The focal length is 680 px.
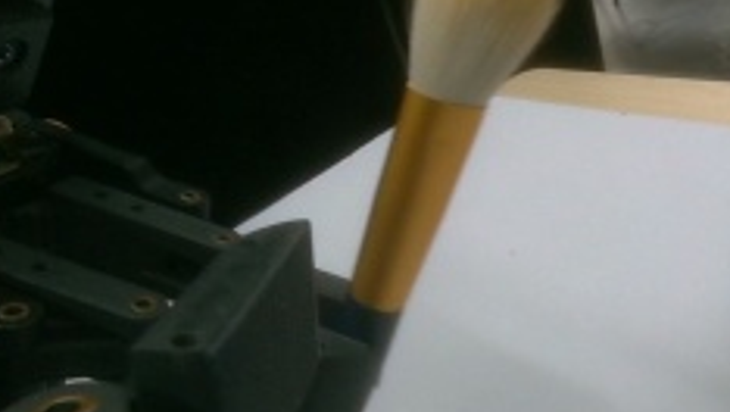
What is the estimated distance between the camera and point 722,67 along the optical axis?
1815mm

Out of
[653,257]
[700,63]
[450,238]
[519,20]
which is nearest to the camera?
[519,20]

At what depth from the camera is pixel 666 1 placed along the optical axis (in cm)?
231.9

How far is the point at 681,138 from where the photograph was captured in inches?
16.18

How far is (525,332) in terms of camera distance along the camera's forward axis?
320 mm

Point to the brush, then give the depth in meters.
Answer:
[422,173], 0.128 meters

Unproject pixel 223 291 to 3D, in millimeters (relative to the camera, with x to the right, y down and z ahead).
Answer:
(-16, 10, 83)

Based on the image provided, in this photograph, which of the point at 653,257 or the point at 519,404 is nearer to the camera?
the point at 519,404

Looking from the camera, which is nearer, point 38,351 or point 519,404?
point 38,351

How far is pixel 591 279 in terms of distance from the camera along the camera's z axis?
33.3cm

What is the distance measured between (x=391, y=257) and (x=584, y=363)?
0.187 meters

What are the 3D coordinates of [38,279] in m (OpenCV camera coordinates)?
(-0.062, 0.014, 0.141)

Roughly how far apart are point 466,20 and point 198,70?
114.6 centimetres

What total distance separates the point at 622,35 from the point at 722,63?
0.498 m

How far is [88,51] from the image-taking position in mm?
1119

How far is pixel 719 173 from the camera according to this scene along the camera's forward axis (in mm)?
364

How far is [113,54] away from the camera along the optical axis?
3.733 feet

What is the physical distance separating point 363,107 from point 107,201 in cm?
124.0
